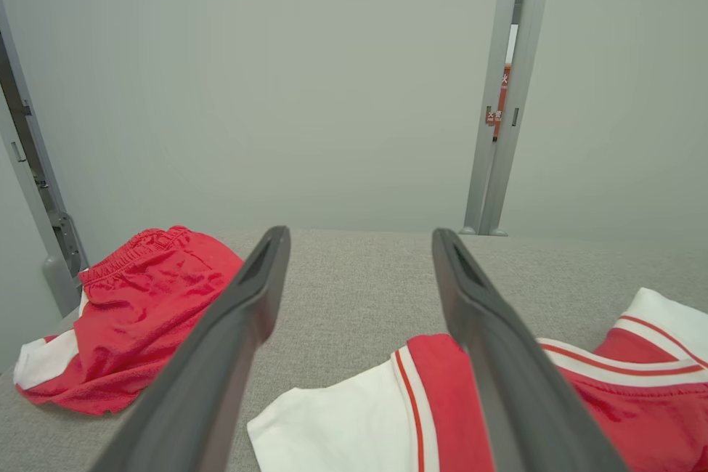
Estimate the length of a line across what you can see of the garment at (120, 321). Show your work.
True span ≈ 19.4 cm
Edge pixels: (56, 403), (192, 231)
Span in the image = sqrt((192 - 56)^2 + (403 - 231)^2) = 219 px
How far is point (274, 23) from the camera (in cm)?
63.7
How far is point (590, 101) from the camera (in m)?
0.642
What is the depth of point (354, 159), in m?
0.732
